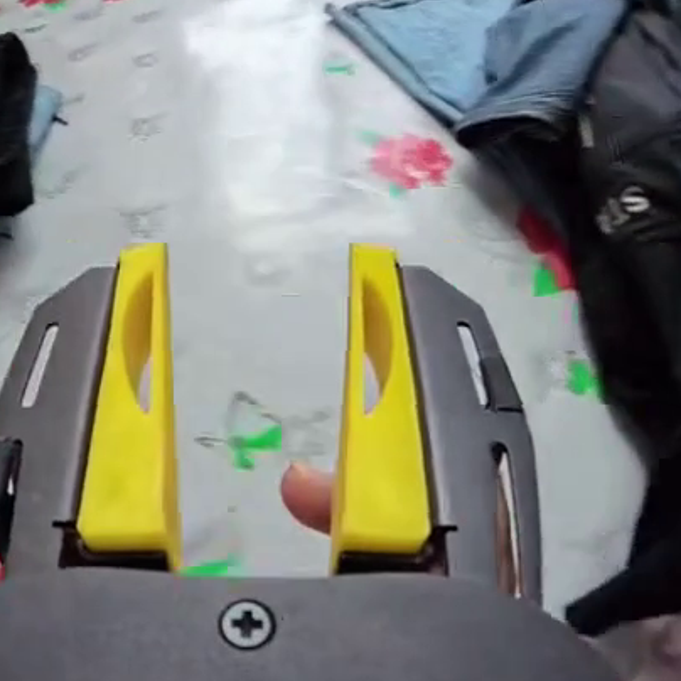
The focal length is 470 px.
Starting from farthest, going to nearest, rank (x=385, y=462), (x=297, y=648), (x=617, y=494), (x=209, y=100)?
(x=209, y=100) > (x=617, y=494) > (x=385, y=462) > (x=297, y=648)

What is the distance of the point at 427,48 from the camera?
0.49 meters

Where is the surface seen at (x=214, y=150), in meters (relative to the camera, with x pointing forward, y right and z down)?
(0.410, -0.115, -0.179)

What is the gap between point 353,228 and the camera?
0.38 meters

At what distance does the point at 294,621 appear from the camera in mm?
50

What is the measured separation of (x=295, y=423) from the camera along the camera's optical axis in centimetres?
30.5

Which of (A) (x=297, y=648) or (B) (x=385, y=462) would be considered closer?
(A) (x=297, y=648)

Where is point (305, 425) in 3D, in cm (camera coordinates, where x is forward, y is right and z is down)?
(30.5, -2.1, 5.5)

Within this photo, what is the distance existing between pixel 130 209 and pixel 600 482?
0.43m

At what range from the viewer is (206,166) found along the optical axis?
0.40m

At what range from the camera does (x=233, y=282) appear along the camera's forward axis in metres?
0.35

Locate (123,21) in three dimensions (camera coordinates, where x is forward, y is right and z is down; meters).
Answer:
(0.530, -0.300, -0.462)

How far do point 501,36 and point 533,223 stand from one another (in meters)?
0.22

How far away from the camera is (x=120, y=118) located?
1.403 ft

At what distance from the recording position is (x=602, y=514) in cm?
29.3

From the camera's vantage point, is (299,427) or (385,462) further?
(299,427)

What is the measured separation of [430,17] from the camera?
20.90 inches

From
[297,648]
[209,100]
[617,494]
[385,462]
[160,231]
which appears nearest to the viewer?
[297,648]

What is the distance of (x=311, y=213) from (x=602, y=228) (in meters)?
0.23

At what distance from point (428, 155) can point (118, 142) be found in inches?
12.24

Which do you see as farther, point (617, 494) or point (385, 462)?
point (617, 494)

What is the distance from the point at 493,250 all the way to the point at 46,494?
0.37 meters

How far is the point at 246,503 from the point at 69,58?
60.2 centimetres
